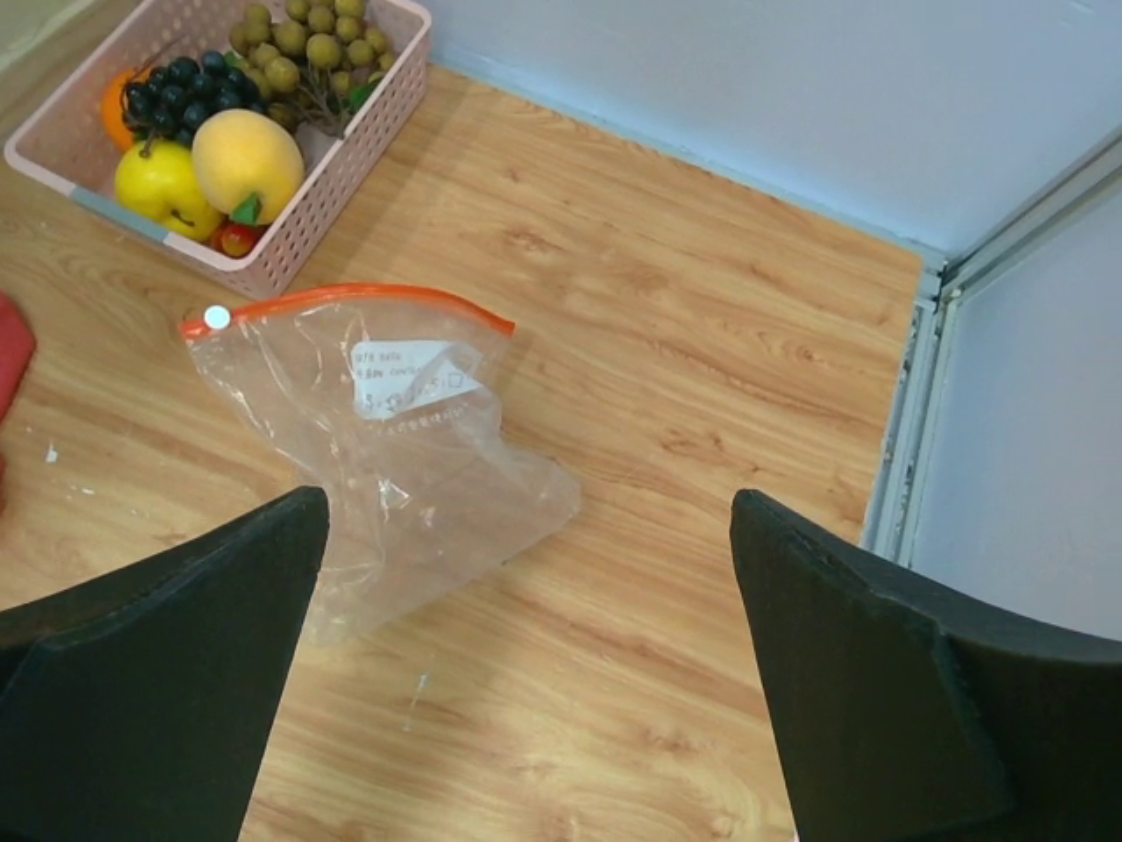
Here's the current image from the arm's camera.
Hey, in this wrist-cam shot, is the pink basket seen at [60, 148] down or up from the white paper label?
up
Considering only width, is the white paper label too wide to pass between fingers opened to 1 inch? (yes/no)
yes
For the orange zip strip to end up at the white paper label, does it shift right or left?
right
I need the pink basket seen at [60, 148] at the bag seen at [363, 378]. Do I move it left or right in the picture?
right
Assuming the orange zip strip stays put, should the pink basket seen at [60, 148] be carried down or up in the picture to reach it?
down
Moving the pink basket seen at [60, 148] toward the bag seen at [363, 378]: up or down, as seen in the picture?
down
